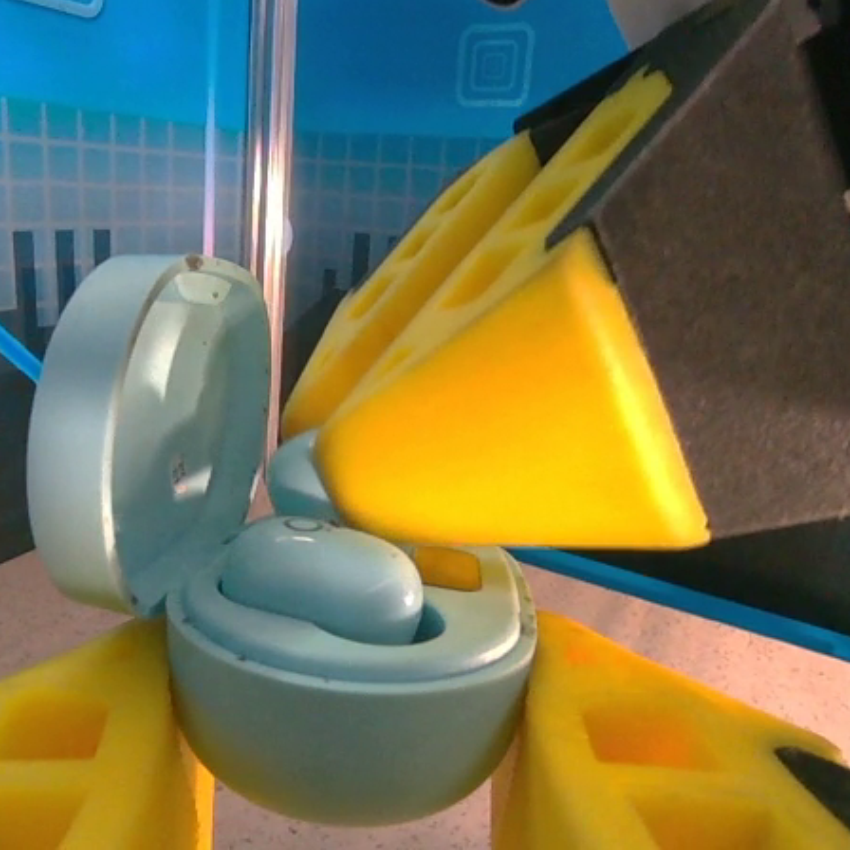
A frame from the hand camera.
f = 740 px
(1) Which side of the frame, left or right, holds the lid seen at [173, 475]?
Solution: Left.
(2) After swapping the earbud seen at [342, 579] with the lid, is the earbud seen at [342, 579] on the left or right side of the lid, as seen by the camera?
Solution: Left.
